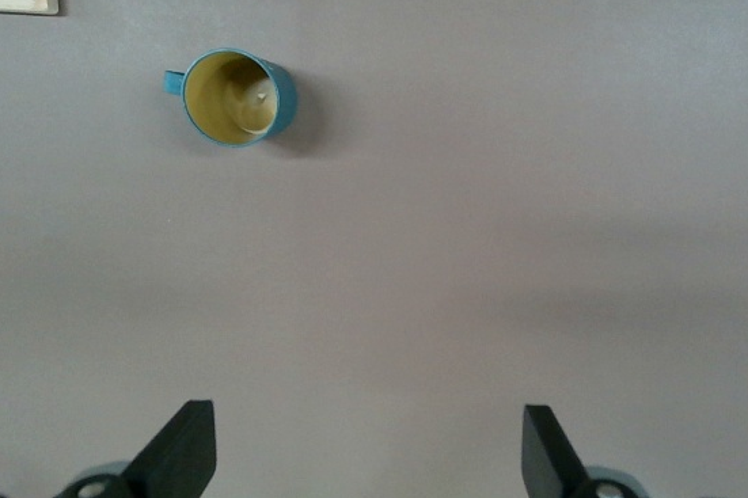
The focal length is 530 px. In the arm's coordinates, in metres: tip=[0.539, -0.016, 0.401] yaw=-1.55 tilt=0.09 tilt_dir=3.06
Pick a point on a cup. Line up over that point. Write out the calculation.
Cup: pixel (236, 94)
Spot straight below the gripper: (397, 203)
Error right in the image ≈ -0.161 m
Error up in the image ≈ 0.114 m
Image right, in the arm's axes = (cos(yaw), sin(yaw)) = (cos(-1.55), sin(-1.55)) = (0.021, -1.000)
Image up, in the arm's axes = (-sin(yaw), cos(yaw)) = (1.000, 0.021)
Move = error right × image right + error up × image up = -0.161 × (0.021, -1.000) + 0.114 × (1.000, 0.021) = (0.111, 0.163) m
Goal = tip + move = (0.539, -0.016) + (0.111, 0.163) = (0.650, 0.147) m
Length of the move = √(0.111² + 0.163²) = 0.197 m
Lined up before moving (within 0.02 m)? 0.197 ≥ 0.02, so no
